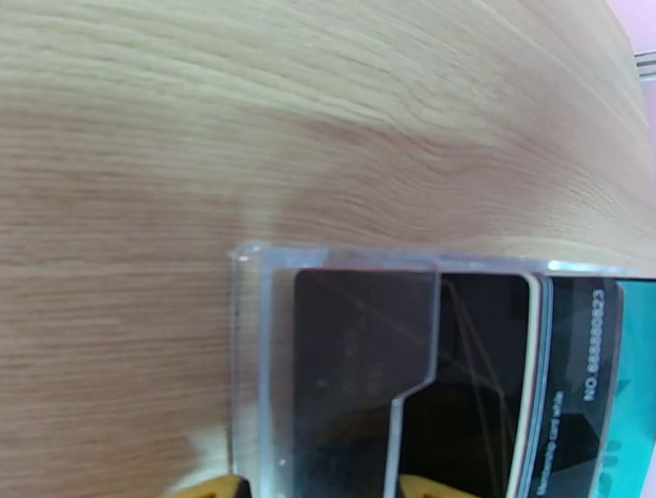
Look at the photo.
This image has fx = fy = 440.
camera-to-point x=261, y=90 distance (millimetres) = 108
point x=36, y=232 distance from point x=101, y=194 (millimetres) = 17
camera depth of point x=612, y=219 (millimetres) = 291
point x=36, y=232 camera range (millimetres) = 75
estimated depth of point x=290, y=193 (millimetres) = 113
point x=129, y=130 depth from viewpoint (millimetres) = 88
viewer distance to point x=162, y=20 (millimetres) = 91
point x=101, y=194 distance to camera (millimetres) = 84
